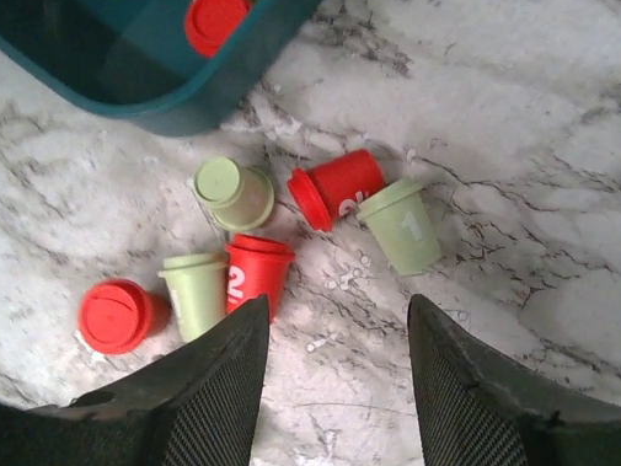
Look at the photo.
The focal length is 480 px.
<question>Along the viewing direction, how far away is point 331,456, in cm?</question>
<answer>24.8 cm.</answer>
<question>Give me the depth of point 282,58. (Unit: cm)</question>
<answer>28.5 cm.</answer>
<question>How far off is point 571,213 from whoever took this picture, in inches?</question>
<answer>9.8 in.</answer>
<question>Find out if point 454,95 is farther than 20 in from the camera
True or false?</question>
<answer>False.</answer>
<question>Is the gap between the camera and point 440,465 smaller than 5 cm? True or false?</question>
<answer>False.</answer>
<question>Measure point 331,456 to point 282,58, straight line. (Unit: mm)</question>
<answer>223 mm.</answer>
